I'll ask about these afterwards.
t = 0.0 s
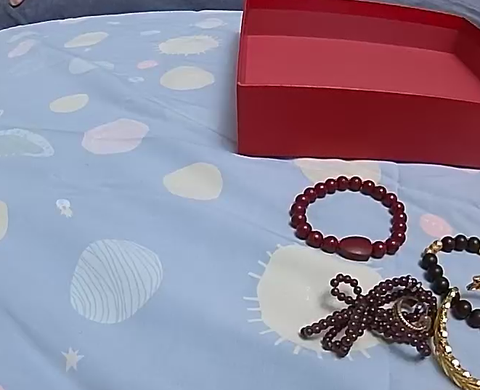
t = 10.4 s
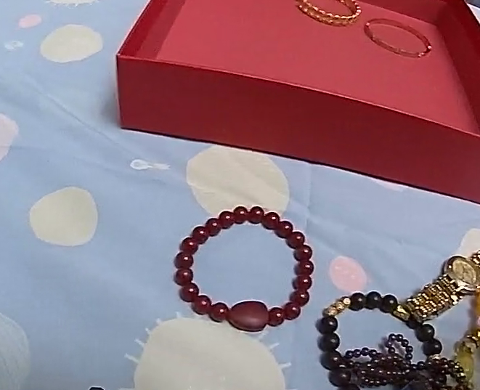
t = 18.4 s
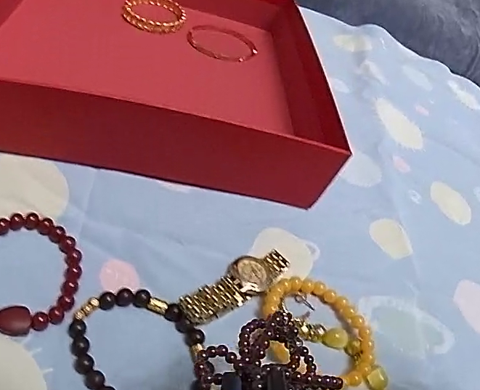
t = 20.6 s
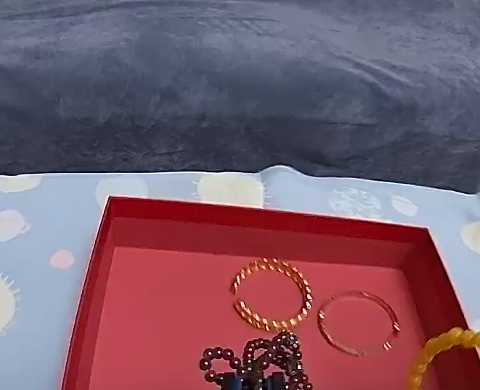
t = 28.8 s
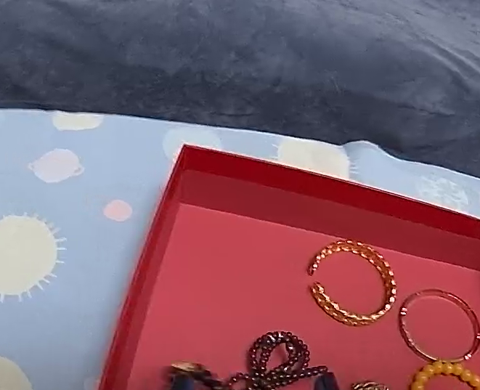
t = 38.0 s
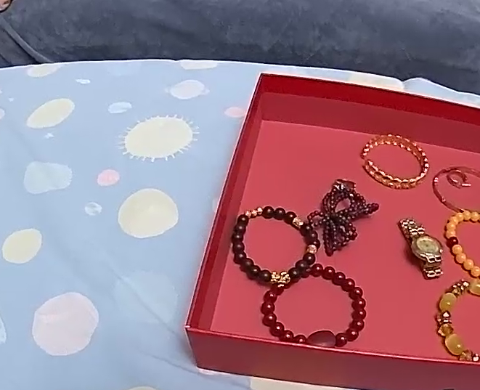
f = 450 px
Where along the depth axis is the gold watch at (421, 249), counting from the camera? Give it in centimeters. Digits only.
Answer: 27.9
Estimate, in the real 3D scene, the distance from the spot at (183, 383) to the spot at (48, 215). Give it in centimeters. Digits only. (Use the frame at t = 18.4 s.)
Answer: 10.5
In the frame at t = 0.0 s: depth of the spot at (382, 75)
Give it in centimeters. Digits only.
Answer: 38.4
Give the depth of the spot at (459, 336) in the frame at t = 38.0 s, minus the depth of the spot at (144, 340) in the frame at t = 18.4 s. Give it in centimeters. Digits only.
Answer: 6.1
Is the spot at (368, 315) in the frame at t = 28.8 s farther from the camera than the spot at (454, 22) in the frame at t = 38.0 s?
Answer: no
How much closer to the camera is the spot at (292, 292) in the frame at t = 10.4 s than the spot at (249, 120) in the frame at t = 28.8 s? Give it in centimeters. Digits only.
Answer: 59.1
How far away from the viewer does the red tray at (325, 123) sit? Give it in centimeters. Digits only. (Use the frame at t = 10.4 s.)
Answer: 22.2
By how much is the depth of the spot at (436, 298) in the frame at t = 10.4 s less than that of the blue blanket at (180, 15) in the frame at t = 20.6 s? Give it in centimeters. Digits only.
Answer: 65.5
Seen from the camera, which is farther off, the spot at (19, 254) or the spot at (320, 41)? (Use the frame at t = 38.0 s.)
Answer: spot at (320, 41)
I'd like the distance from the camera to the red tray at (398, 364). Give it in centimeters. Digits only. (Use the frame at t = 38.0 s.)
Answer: 19.6
